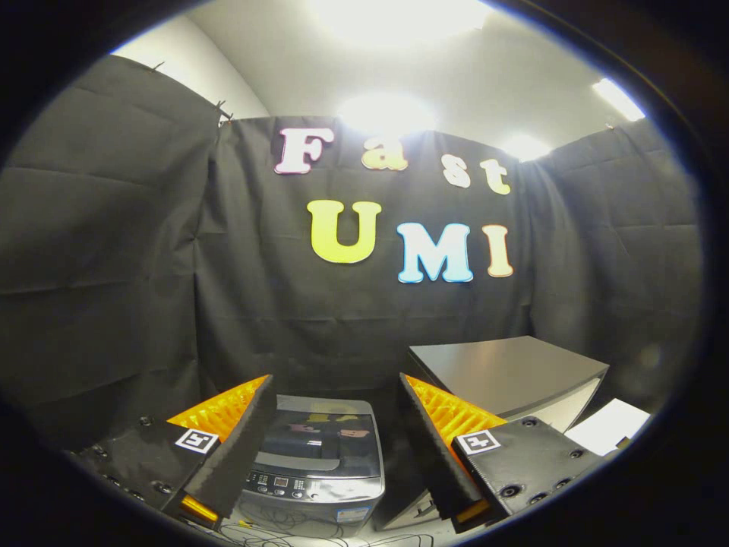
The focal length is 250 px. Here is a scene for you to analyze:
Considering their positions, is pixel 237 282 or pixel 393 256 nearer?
pixel 237 282

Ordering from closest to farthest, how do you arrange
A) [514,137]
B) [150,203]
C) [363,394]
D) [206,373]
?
[150,203] < [206,373] < [363,394] < [514,137]

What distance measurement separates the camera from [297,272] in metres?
0.979

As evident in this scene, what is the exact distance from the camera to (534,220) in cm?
119.5

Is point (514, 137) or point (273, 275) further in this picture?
point (514, 137)

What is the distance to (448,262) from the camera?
1104mm

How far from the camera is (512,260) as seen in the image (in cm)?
116.9

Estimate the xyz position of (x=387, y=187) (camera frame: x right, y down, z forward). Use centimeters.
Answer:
(11.6, -46.9, 111.7)

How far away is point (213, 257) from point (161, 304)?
30.4 cm

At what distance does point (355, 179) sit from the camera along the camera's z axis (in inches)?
43.06

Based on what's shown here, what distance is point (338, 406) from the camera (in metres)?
0.562

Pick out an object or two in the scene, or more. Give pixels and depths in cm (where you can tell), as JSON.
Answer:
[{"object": "washing machine", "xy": [314, 463]}, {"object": "white sheet", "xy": [610, 425]}, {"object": "control panel", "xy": [284, 482]}, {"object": "grey bench", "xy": [512, 372], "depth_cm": 34.7}]

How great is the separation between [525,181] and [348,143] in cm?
113.7

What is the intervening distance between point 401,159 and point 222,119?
3.436 ft

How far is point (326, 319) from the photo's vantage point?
38.61 inches

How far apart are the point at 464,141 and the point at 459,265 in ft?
3.029

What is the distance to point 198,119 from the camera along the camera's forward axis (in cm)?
73.2

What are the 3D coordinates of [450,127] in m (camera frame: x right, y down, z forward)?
(1.017, -1.896, 2.229)
